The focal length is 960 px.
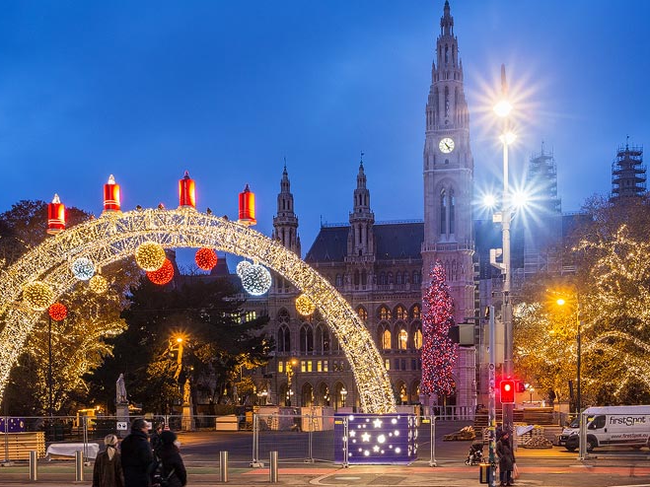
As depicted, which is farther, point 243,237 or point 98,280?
point 98,280

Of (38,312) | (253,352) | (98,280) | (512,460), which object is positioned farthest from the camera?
(253,352)

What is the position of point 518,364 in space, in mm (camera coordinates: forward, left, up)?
(72979, -14784, -9242)

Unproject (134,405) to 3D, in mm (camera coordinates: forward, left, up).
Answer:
(75360, 14927, -12730)

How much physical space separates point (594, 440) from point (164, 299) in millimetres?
39072

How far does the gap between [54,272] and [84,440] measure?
6.28 metres

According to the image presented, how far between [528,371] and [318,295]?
47848mm

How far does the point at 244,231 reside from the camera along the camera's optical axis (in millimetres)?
34156

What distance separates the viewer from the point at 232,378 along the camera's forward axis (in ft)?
250

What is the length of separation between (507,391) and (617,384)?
38783 mm

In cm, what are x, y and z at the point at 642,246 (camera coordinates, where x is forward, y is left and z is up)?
(5173, -1724, -19)

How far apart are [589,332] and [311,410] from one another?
1703 centimetres

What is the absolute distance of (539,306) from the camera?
2518 inches

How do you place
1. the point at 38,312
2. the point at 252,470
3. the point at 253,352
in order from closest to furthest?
the point at 252,470
the point at 38,312
the point at 253,352

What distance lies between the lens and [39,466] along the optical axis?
32.9m

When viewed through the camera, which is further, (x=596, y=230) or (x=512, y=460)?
(x=596, y=230)

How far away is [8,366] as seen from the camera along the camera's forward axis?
35961 millimetres

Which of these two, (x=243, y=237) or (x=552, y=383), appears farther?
(x=552, y=383)

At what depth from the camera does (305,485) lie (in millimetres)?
24959

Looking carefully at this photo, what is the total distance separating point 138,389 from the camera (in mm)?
68725

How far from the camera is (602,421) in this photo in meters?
40.8

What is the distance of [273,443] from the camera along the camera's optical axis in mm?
33665

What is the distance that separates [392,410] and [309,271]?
5.88m
